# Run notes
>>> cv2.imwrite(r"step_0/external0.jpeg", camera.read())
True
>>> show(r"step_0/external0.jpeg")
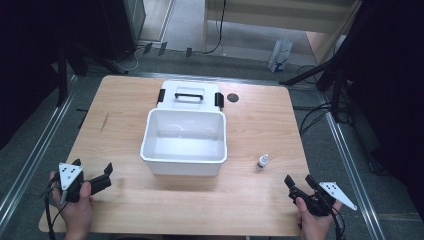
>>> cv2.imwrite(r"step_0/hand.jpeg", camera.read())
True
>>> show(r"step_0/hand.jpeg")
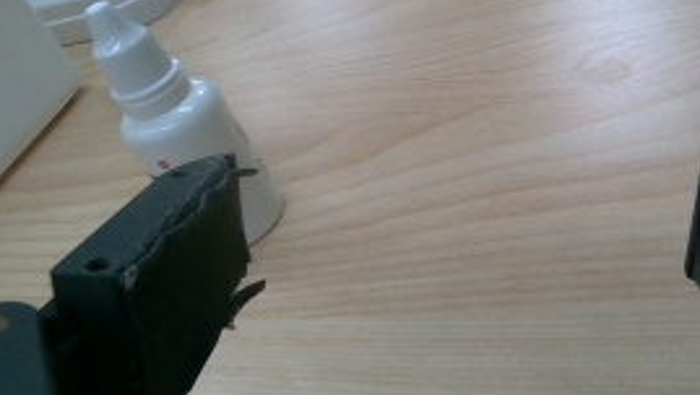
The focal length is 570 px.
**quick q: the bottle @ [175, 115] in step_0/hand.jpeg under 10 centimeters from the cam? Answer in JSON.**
{"result": false}

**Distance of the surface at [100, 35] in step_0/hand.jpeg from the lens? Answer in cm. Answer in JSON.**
{"result_cm": 15.8}

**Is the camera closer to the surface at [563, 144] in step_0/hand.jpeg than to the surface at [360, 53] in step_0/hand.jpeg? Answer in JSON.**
{"result": true}

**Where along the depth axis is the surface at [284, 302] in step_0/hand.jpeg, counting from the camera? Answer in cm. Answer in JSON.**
{"result_cm": 17.0}

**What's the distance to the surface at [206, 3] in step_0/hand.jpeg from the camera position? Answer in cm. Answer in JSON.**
{"result_cm": 37.0}

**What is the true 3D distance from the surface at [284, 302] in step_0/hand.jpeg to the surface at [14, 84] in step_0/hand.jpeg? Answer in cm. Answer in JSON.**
{"result_cm": 20.4}

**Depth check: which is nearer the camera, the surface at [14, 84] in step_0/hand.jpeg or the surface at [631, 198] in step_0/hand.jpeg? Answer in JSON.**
{"result": "surface at [631, 198] in step_0/hand.jpeg"}

